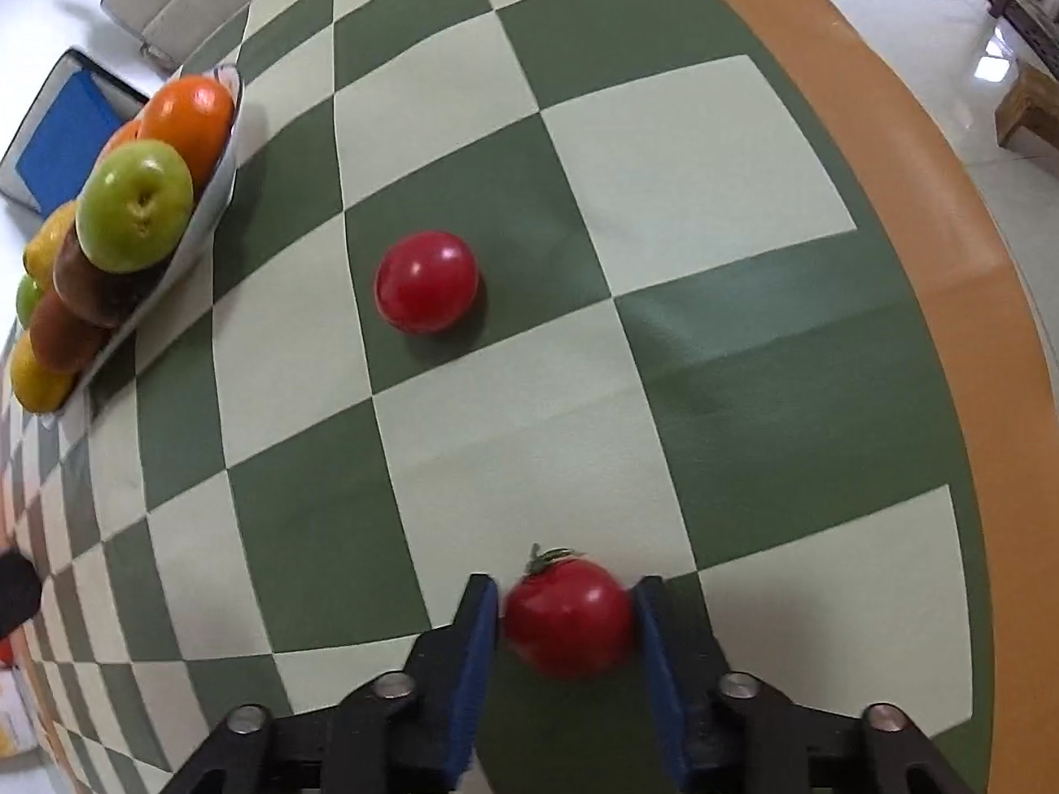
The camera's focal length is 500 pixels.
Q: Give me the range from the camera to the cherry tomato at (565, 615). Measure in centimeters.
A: 11.0
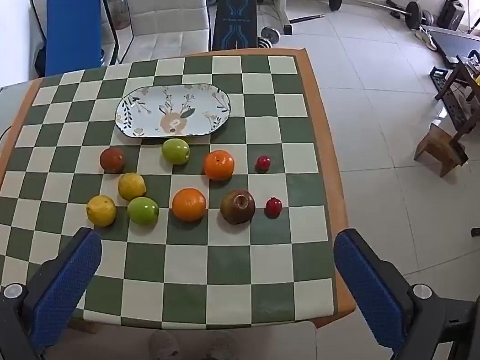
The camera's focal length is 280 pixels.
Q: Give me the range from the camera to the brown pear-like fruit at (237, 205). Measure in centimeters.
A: 49.8
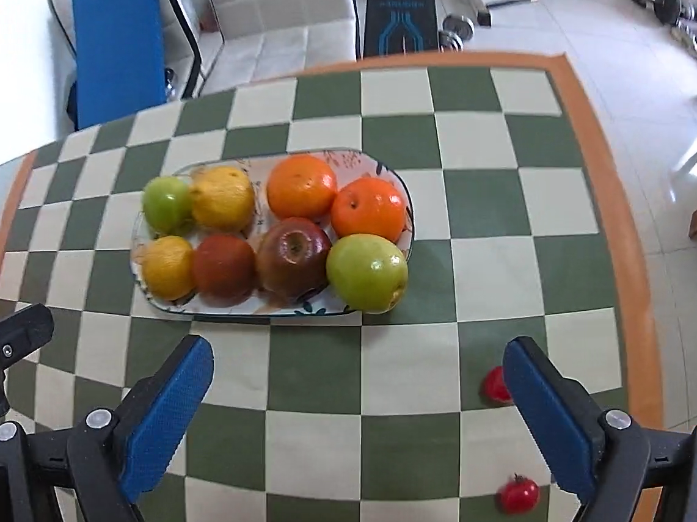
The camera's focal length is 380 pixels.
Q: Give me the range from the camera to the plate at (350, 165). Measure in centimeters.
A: 35.5
